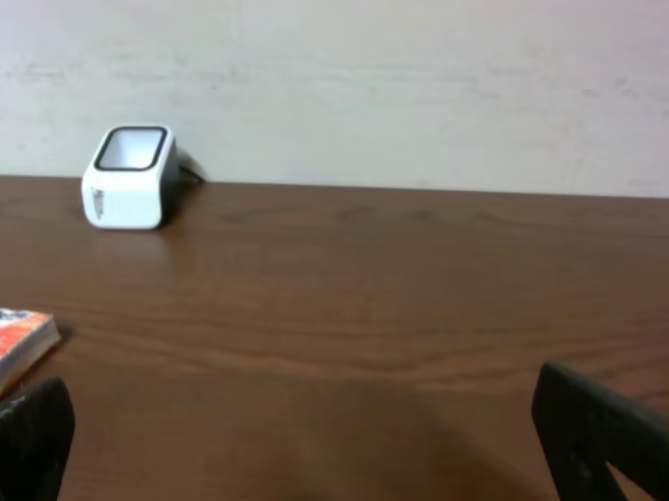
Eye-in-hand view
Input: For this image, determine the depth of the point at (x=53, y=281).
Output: Roughly 40.0 cm
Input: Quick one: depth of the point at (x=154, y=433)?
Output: Roughly 27.2 cm
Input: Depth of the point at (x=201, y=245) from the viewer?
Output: Roughly 46.5 cm
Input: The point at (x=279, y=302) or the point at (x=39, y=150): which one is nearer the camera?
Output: The point at (x=279, y=302)
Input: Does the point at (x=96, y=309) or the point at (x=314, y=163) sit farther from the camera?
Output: The point at (x=314, y=163)
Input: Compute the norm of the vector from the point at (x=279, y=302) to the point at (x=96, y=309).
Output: Roughly 15.7 cm
